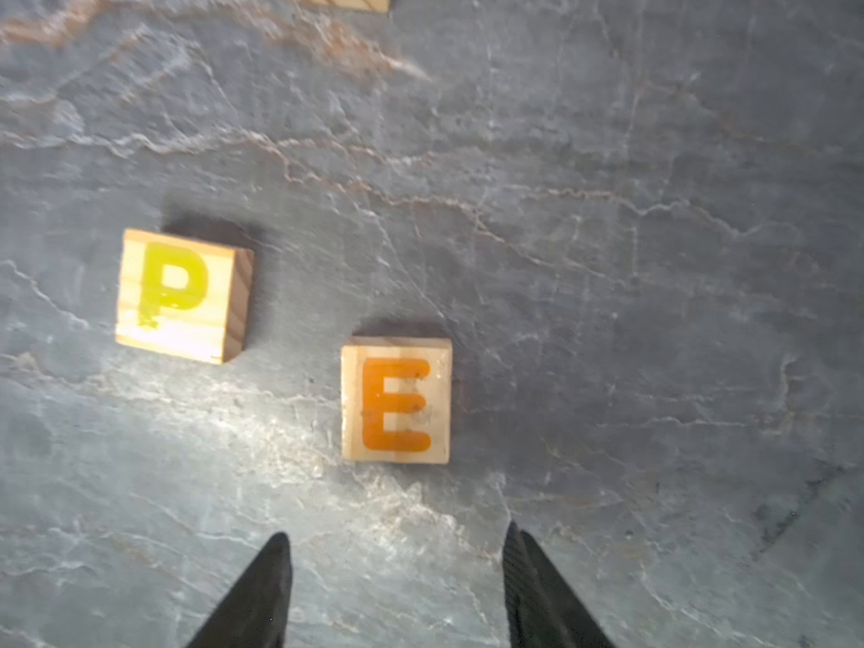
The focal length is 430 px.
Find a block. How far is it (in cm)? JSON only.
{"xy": [394, 370], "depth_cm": 11.1}
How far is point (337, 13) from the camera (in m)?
0.12
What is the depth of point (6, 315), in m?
0.13
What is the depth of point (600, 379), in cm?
12.3
